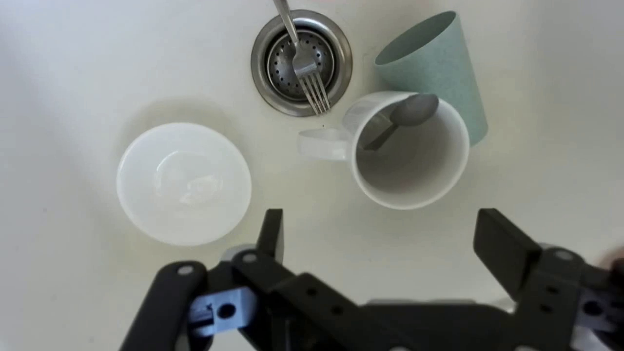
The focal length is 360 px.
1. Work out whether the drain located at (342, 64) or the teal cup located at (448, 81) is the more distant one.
drain
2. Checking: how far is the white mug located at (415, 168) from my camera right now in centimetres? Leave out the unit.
36.7
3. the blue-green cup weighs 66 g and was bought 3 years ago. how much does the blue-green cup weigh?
the blue-green cup weighs 66 g.
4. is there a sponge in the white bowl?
no, there's no sponge in the bowl.
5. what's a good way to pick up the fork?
grip it by the handle and lift it gently clear of the drain.
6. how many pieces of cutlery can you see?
there are two pieces of cutlery.
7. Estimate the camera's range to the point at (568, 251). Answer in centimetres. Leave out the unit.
11.6
